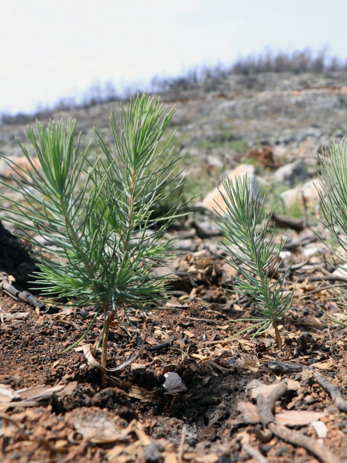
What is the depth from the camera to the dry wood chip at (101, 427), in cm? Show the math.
Edge pixels: (70, 412), (127, 438)
True size across the line of sight ≈ 5.0 cm
Apparent size = √((127 − 70)² + (438 − 412)²) = 63 px
Focal length ≈ 700 px
Distance = focal length × true size ÷ apparent size = 700 × 5.0 ÷ 63 = 55.6 cm
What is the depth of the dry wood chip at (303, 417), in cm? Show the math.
Edge pixels: (275, 414), (326, 414)
True size across the line of sight ≈ 4.3 cm
Apparent size = 326 − 275 = 51 px
Distance = focal length × true size ÷ apparent size = 700 × 4.3 ÷ 51 = 59.0 cm
